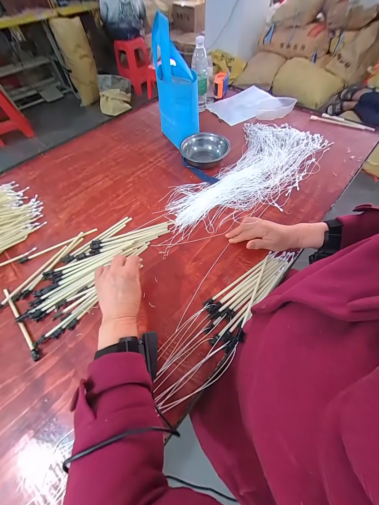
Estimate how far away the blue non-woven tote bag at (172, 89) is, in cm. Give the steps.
Opposite edges: (161, 13), (178, 149)
Real size ≈ 44.9 cm
Apparent size = √((178 - 161)² + (149 - 13)²) = 137 px
Focal length ≈ 180 px
Distance from the camera = focal length · real size / apparent size = 180 · 44.9 / 137 = 59.0 cm
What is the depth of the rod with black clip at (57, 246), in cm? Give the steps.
Opposite edges: (18, 261), (97, 229)
Real size ≈ 22.7 cm
Apparent size = √((97 - 18)² + (261 - 229)²) = 85 px
Distance from the camera = focal length · real size / apparent size = 180 · 22.7 / 85 = 48.1 cm
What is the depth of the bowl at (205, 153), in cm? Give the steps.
Opposite edges: (179, 150), (230, 150)
Real size ≈ 17.3 cm
Apparent size = 230 - 179 = 51 px
Distance from the camera = focal length · real size / apparent size = 180 · 17.3 / 51 = 61.1 cm
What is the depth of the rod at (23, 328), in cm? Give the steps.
Opposite edges: (6, 288), (38, 360)
Real size ≈ 16.6 cm
Apparent size = √((38 - 6)² + (360 - 288)²) = 79 px
Distance from the camera = focal length · real size / apparent size = 180 · 16.6 / 79 = 37.8 cm
